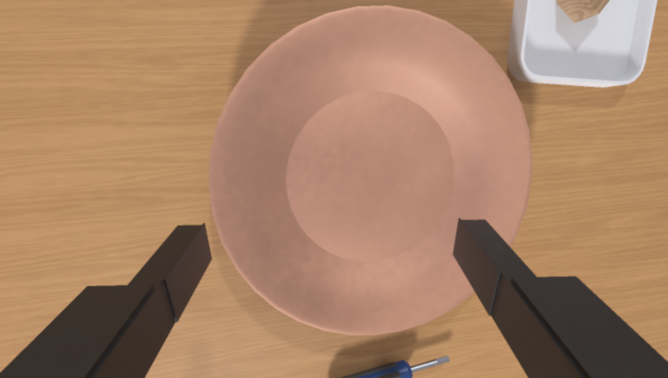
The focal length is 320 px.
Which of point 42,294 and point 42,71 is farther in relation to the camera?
point 42,294

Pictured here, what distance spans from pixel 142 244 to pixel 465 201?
8.75 inches

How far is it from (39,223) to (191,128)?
11.0cm

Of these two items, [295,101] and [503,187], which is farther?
[503,187]

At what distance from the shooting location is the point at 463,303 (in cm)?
25.5

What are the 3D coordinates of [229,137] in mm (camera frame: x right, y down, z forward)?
(-61, -30, 188)

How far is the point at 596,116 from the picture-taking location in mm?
243

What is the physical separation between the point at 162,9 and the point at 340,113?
0.122 m

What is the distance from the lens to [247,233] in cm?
20.3

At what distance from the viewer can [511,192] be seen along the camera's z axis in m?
0.221

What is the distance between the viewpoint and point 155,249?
21.5cm

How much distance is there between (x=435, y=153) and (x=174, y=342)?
226 millimetres

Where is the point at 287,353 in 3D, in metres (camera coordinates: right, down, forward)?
(-0.034, 0.122, 0.241)

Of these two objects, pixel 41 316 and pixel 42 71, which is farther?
pixel 41 316

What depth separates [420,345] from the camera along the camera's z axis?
0.841 feet

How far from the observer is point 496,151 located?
0.721 ft

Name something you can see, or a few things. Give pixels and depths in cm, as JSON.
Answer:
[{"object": "screwdriver", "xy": [398, 369], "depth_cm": 24.3}, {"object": "plate", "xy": [366, 168], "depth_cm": 22.1}]

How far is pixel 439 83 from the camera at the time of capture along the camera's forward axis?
211mm
